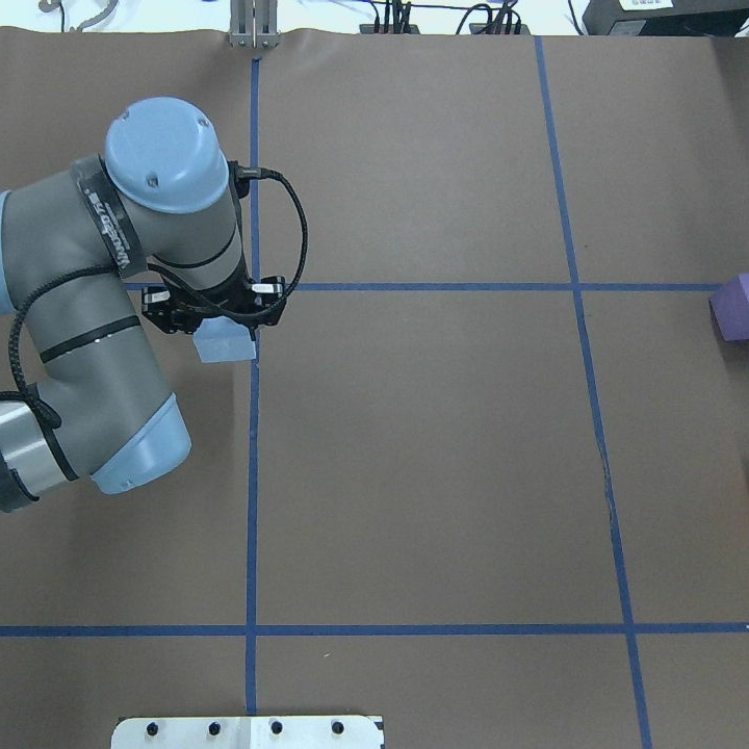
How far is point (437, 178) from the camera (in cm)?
96.2
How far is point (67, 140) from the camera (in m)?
0.976
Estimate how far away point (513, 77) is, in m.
1.021
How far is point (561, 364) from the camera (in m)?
0.864
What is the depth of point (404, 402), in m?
0.850
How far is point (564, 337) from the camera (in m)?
0.881
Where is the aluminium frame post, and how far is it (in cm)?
(253, 23), 99.2 cm
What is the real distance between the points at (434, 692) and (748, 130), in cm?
85.0
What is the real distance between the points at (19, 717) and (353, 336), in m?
0.545
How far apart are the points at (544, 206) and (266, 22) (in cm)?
45.0
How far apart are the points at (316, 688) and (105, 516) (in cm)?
28.6
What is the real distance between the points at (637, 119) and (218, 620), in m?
0.850
